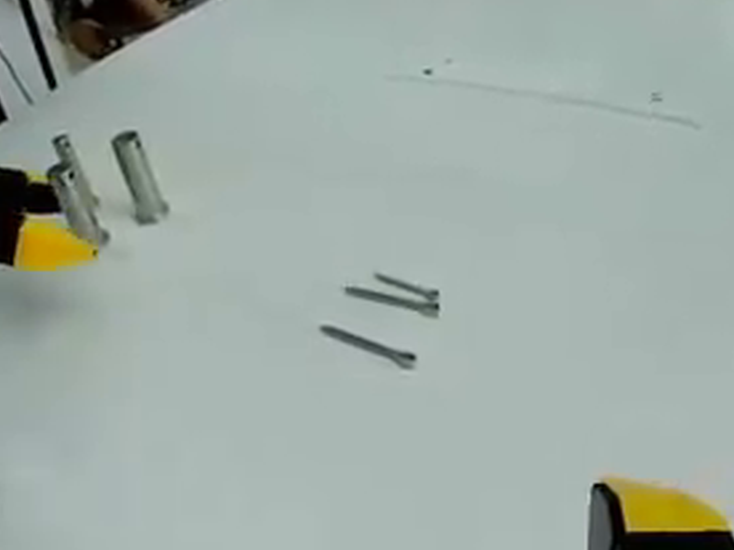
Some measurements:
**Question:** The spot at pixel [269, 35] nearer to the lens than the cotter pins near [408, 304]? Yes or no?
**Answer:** no

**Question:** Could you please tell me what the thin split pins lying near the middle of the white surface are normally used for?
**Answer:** Locking fasteners or pins in place

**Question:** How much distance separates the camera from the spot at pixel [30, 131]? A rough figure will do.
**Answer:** approximately 54 cm

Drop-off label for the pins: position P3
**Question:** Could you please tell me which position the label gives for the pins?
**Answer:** The label gives position P3 for the pins.

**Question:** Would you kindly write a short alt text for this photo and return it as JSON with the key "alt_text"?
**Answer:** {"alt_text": "Metal pins lying and standing on a white surface, with yellow and black gripper parts at the edges."}

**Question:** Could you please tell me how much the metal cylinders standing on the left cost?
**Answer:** The photo can't tell their price

